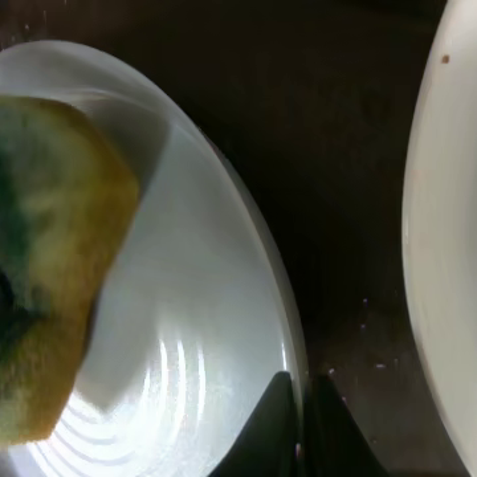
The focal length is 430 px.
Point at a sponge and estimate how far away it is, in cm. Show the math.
Position in the image: (27, 227)
Opposite edges: (20, 443), (40, 100)
Size in pixels = sqrt((40 - 20)^2 + (443 - 100)^2) = 344 px
Actual size: about 10.0 cm
Depth = focal length * actual size / size in pixels = 430 * 10.0 / 344 = 12.5 cm
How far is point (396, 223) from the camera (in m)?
0.11
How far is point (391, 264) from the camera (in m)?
0.11
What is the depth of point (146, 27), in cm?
13.7
